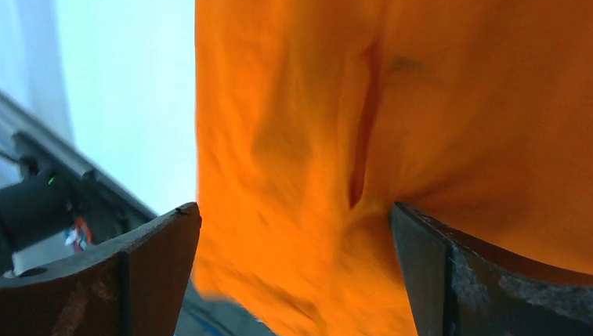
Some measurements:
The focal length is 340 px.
**Question:** Could you estimate how far the surface at column 358, row 110 is from the camera?
(A) 13.5 centimeters
(B) 28.7 centimeters
**Answer:** (A)

**Question:** farther from camera: the surface at column 168, row 119 or the cloth at pixel column 290, row 157?
(A) the surface at column 168, row 119
(B) the cloth at pixel column 290, row 157
**Answer:** (A)

**Question:** Estimate how far the cloth at pixel column 290, row 157 lies from the surface at column 472, row 227 in the physical scene.
(A) 3.9 centimeters
(B) 1.9 centimeters
(C) 8.3 centimeters
(D) 0.9 centimeters
**Answer:** (C)

**Question:** what is distance of the surface at column 197, row 59 to the camera
(A) 30.2 centimeters
(B) 17.2 centimeters
**Answer:** (B)

